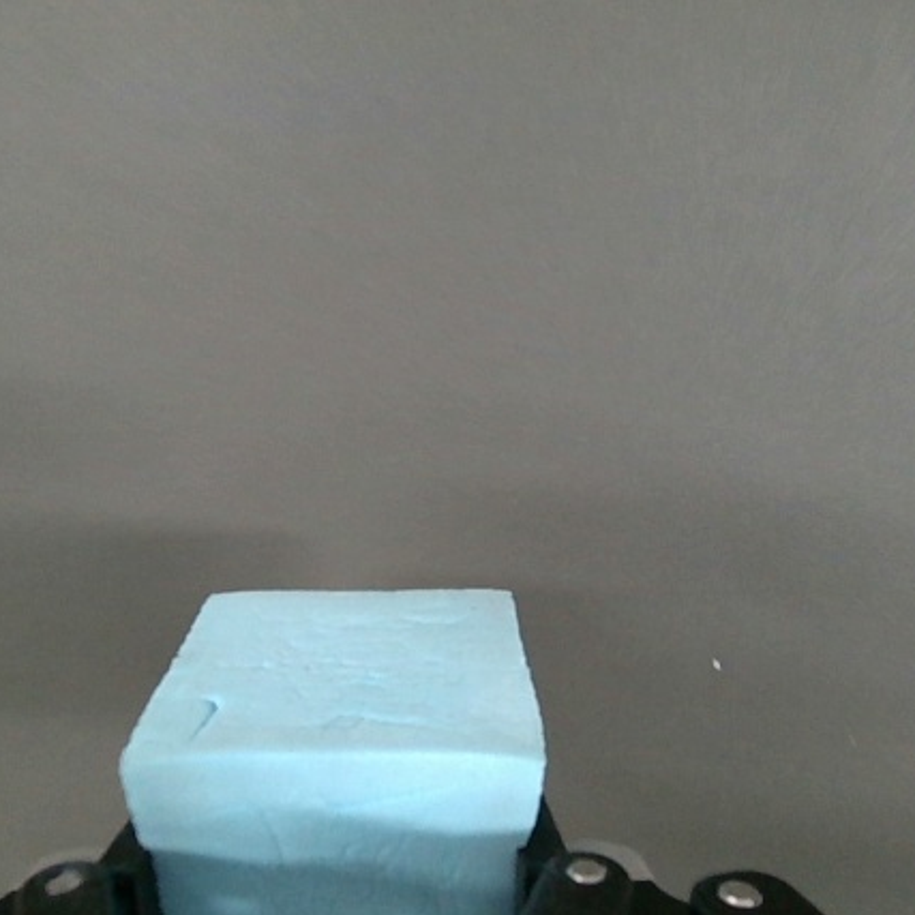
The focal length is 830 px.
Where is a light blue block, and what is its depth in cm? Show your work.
Location: (335, 759)
Edges: (129, 807), (536, 807)
Size in the image = 536 - 129 = 407 px
True size ≈ 6.1 cm
Depth = focal length · true size / size in the image = 830 · 6.1 / 407 = 12.4 cm
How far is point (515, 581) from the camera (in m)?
0.300
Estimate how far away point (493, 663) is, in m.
0.146
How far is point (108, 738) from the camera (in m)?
0.319
